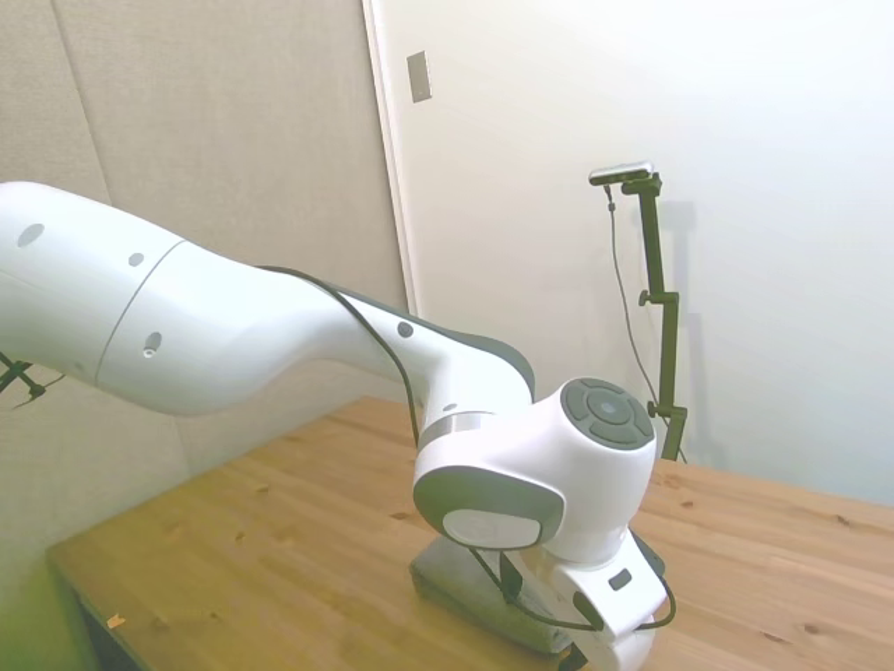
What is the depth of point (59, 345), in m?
0.312
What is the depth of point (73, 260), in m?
0.304
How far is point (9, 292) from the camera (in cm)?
29.9
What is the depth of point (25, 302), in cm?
30.1
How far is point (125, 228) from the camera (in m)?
0.326
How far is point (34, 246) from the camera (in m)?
0.300
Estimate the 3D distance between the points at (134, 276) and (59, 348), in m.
0.060
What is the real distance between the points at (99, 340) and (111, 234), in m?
0.062
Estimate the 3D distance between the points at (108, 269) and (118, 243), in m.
0.017
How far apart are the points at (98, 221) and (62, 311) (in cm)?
5.6
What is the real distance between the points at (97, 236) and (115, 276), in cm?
2.6
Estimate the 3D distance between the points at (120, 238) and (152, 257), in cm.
2.0
